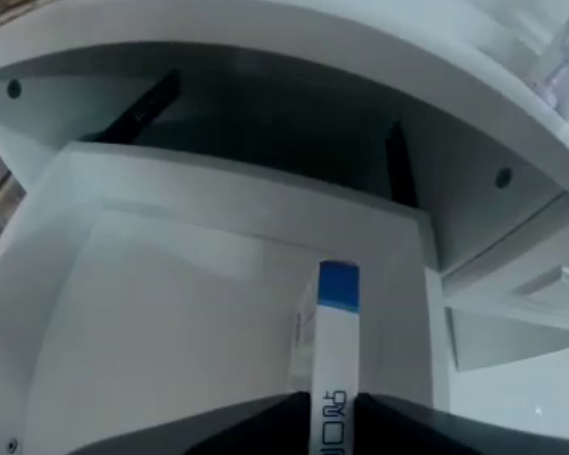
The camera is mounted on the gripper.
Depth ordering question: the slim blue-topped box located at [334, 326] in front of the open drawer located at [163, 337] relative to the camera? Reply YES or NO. YES.
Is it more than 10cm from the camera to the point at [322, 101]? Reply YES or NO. YES.
